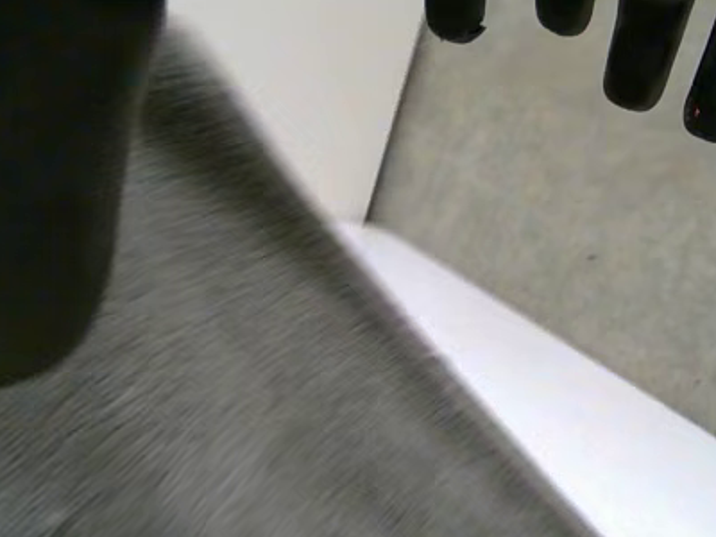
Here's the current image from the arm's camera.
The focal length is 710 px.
Compare the depth of the point at 707,260 and the counter seen at 614,484. Which is farther? the point at 707,260
Camera distance of the point at 648,262 (cm)? Somewhere near 69.8 centimeters.
Quick one: depth of the point at 246,15 (cm)? Its depth is about 77.9 centimeters.
The counter seen at 614,484 from the point at 672,119, distance (cm)? Approximately 36.8 centimeters.
Estimate depth: the point at 432,86. (Unit: cm) Looks like 93.6 centimeters.
Relative to the point at 672,119, how far back does the point at 536,160 sit (cm)? It's 12.9 centimeters deeper.
